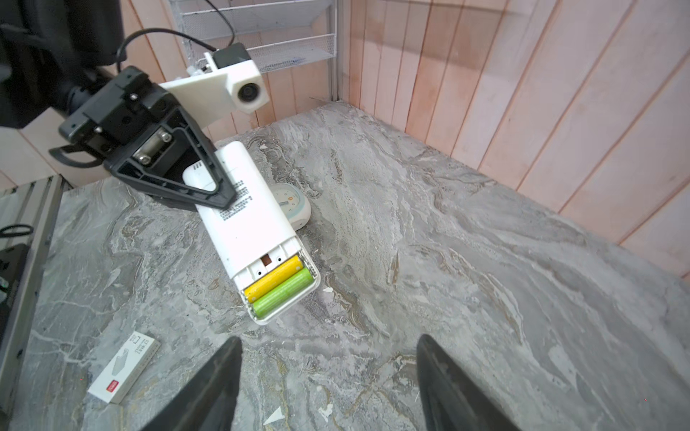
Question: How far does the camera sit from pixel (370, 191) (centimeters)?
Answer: roughly 44.5 cm

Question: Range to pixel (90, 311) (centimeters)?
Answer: roughly 31.1 cm

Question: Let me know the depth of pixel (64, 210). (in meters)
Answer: roughly 0.454 m

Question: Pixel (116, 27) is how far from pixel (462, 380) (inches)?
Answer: roughly 11.9 in

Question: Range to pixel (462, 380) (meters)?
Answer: roughly 0.068 m

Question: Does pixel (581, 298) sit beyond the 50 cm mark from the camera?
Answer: no

